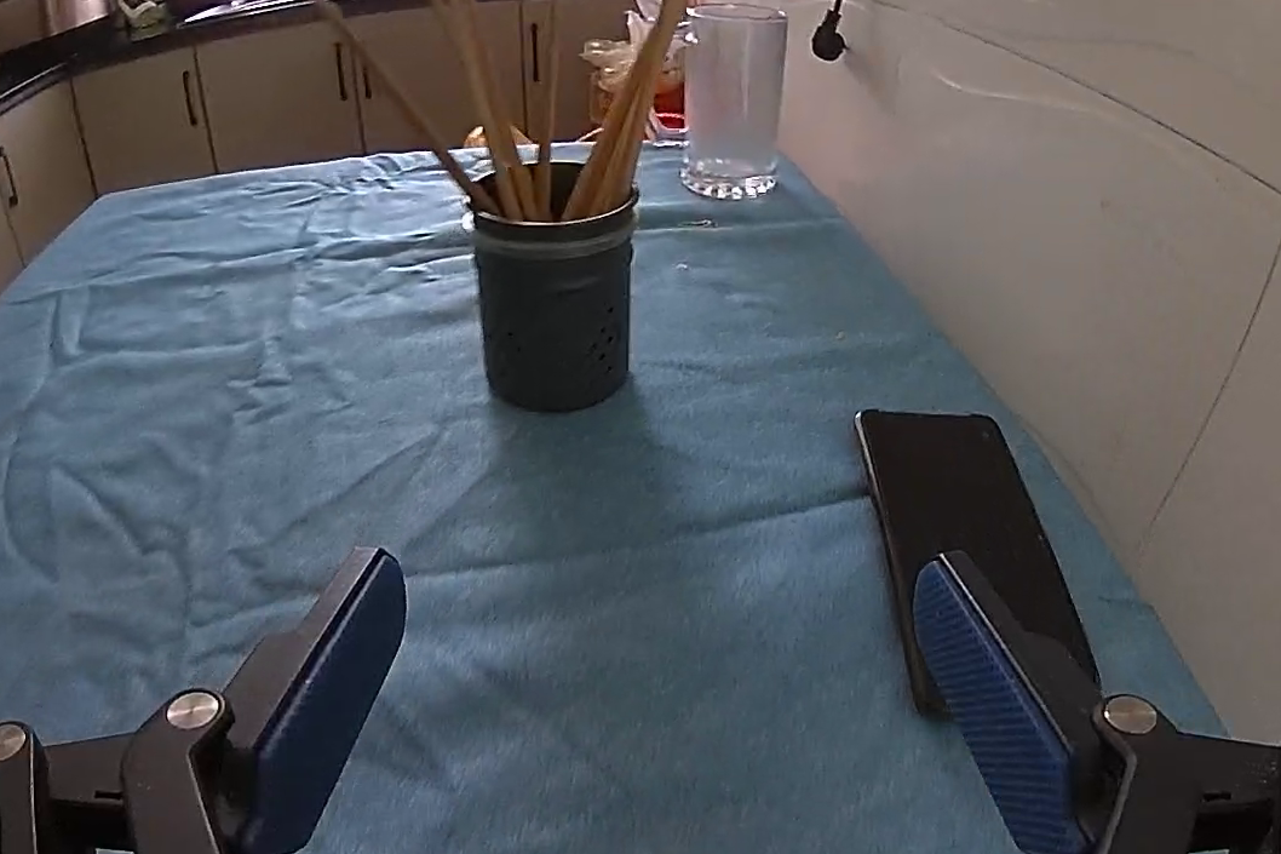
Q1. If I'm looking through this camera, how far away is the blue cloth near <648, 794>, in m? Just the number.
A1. 0.203

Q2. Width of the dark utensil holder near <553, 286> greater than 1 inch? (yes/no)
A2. yes

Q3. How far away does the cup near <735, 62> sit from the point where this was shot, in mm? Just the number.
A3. 542

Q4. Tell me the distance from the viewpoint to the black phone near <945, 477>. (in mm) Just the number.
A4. 312

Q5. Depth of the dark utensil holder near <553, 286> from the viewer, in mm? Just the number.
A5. 322

